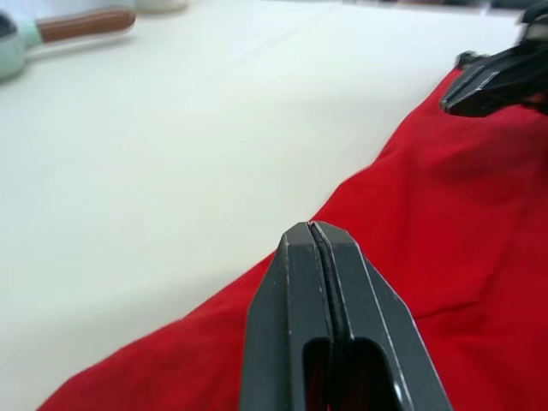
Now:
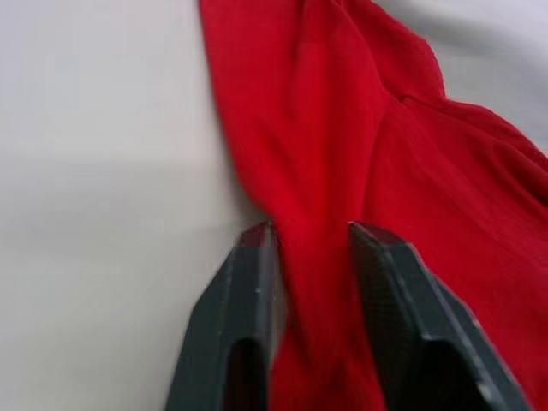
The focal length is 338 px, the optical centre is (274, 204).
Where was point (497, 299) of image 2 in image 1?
out of view
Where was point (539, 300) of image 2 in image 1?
out of view
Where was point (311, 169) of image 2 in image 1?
[402, 237]
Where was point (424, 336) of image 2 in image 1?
on the gripper
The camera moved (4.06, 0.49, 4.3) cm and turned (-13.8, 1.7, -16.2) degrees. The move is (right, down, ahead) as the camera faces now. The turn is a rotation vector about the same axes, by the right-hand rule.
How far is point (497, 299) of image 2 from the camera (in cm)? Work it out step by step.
In image 1: out of view, so can't triangulate
Depth by eye ~ 11.1 cm
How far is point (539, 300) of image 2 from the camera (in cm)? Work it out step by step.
In image 1: out of view, so can't triangulate
Depth by eye ~ 10.5 cm
